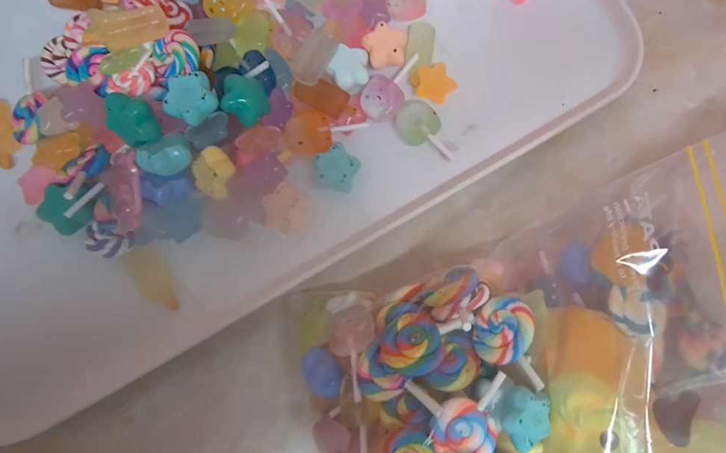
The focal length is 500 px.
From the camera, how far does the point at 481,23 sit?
27.5 cm

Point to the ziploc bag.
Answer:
[724, 440]

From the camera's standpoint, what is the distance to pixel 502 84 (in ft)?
0.871

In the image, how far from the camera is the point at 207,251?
27.0 centimetres

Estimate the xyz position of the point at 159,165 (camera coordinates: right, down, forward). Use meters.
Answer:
(-0.089, -0.026, 0.259)

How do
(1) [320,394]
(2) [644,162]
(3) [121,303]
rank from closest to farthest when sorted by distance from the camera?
1. (1) [320,394]
2. (2) [644,162]
3. (3) [121,303]

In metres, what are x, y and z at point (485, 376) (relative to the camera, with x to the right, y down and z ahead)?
(0.050, 0.057, 0.195)

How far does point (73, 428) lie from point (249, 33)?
0.197 m

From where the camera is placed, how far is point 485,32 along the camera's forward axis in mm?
273

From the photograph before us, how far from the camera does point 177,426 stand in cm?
25.8

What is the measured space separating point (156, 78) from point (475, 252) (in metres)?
0.171

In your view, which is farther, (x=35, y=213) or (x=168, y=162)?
(x=35, y=213)

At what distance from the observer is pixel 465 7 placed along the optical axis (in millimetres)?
278

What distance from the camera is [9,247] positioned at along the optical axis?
11.32 inches

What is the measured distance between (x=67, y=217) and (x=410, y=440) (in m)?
0.196

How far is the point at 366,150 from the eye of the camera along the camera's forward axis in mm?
270

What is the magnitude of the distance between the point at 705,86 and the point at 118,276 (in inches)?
12.82

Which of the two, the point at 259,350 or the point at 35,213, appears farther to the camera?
the point at 35,213
